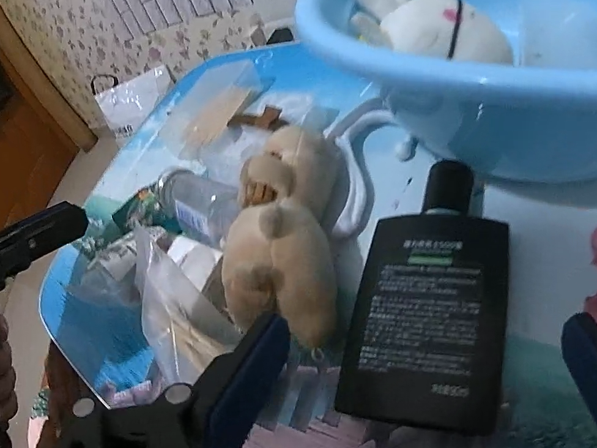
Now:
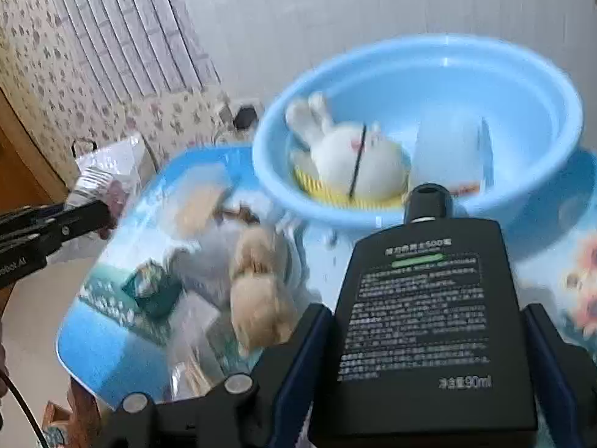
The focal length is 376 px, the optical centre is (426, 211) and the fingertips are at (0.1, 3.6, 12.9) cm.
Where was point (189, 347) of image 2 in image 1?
[173, 306]
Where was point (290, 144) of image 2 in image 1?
[351, 10]
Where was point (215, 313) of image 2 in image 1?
[215, 257]
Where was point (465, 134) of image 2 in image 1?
[584, 31]
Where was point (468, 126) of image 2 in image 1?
[588, 23]
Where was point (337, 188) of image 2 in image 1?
[427, 56]
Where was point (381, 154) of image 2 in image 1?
[484, 30]
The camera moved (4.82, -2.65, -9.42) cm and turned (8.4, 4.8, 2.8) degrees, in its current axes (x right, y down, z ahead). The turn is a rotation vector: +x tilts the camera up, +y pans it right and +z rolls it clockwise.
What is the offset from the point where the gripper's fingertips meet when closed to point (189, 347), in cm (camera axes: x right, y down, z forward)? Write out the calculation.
Match in image 1: (173, 306)
Lens distortion: too large to triangulate
Estimated depth ≈ 22.1 cm
Right of the camera ≈ -17.3 cm
Down from the camera ≈ 9.9 cm
From the fingertips = (right, down, depth) - fingertips = (-17.3, 9.9, 22.1) - (0.1, 3.6, 12.9) = (-17.4, 6.3, 9.2) cm
Is that point where the fingertips would close? no
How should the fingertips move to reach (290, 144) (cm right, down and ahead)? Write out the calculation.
Match in image 1: (351, 10)
Lens distortion: too large to triangulate
Estimated depth ≈ 29.6 cm
Right of the camera ≈ -11.4 cm
Down from the camera ≈ -5.6 cm
From the fingertips = (right, down, depth) - fingertips = (-11.4, -5.6, 29.6) - (0.1, 3.6, 12.9) = (-11.5, -9.2, 16.7) cm
Is that point where the fingertips would close? no
